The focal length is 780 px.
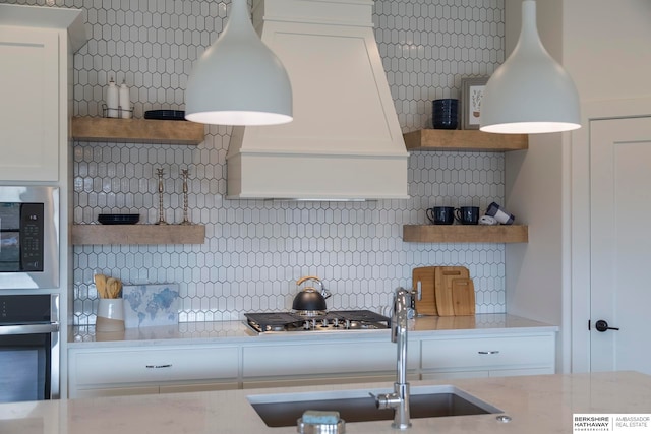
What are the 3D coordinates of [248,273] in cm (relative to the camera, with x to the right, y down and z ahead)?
(-45, 33, 457)

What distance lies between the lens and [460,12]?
493 centimetres

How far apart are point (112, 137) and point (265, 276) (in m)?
1.20

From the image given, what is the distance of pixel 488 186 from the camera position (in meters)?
4.99

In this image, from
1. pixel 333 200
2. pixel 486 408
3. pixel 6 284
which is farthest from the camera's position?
pixel 333 200

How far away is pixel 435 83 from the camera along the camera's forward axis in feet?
16.0

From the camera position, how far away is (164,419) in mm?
2371

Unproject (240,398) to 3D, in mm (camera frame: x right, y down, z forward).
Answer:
(-284, 610, 2629)

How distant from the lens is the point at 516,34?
4.79 meters

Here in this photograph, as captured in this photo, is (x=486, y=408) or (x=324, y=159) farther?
(x=324, y=159)

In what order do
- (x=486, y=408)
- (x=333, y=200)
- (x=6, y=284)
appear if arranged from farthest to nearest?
(x=333, y=200) > (x=6, y=284) > (x=486, y=408)

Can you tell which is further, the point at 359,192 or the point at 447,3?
the point at 447,3

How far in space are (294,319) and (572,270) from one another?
5.05 feet

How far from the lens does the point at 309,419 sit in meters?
2.20

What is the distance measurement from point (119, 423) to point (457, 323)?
2.53 m

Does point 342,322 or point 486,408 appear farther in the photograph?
point 342,322

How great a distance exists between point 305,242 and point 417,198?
76cm

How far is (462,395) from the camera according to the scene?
9.00ft

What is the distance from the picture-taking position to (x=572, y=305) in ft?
14.1

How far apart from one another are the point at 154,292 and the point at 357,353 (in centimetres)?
116

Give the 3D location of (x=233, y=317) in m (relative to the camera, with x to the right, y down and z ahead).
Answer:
(-0.53, 0.58, 4.55)

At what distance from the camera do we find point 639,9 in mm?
4219

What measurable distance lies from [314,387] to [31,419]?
3.16ft
